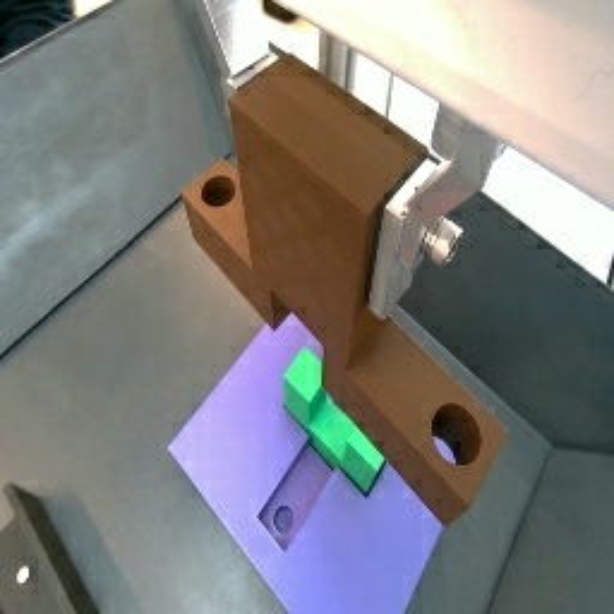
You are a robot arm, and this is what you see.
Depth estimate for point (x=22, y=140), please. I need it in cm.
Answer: Approx. 44.0 cm
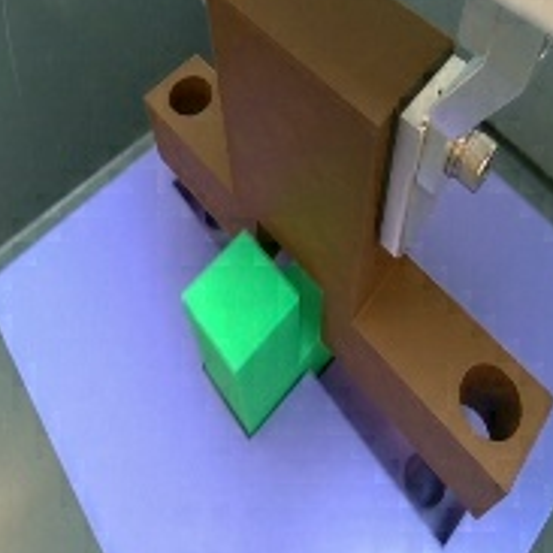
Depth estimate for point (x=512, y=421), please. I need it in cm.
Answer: Approx. 15.4 cm
